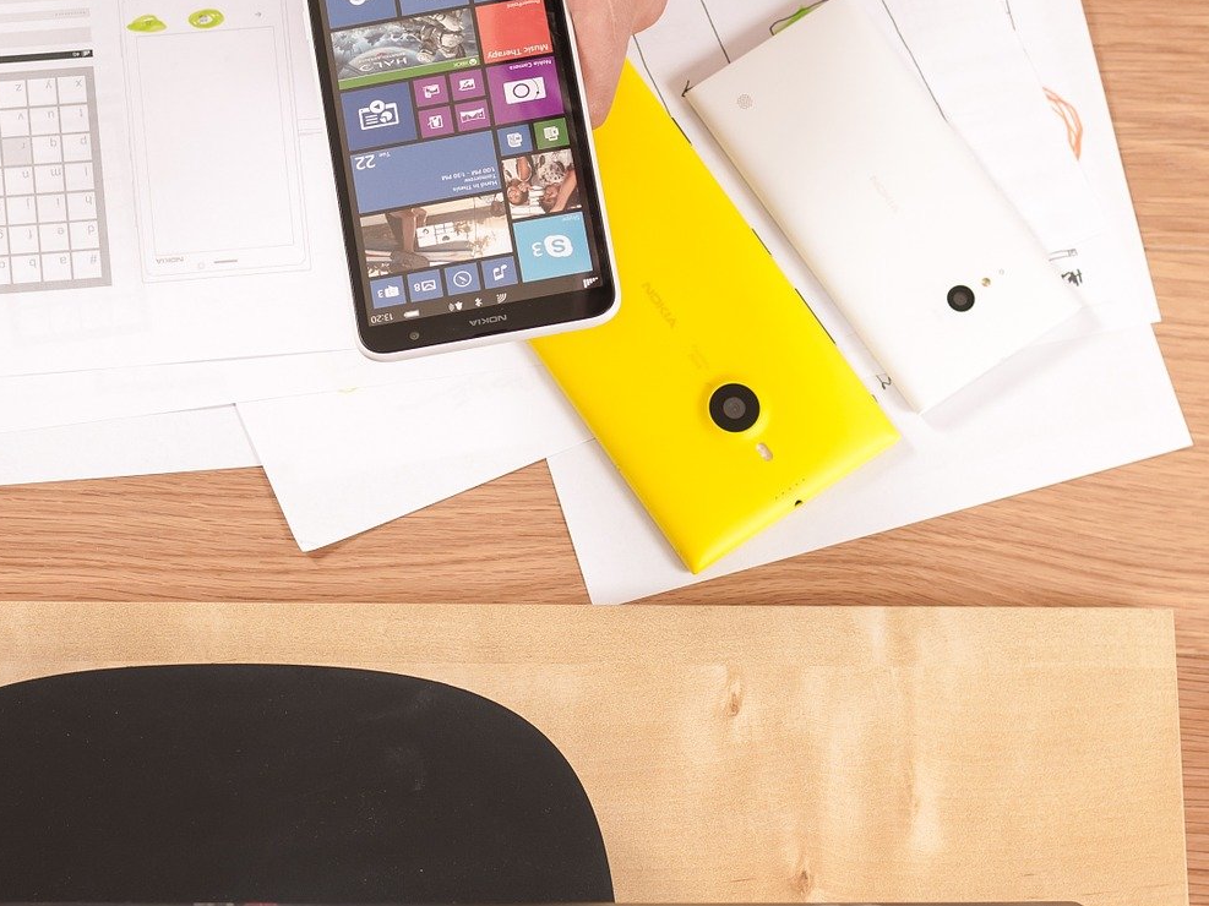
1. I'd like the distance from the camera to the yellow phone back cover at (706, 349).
73.4cm or so.
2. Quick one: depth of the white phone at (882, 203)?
Approximately 75.0cm.
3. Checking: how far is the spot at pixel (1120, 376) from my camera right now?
Somewhere near 75.9cm.
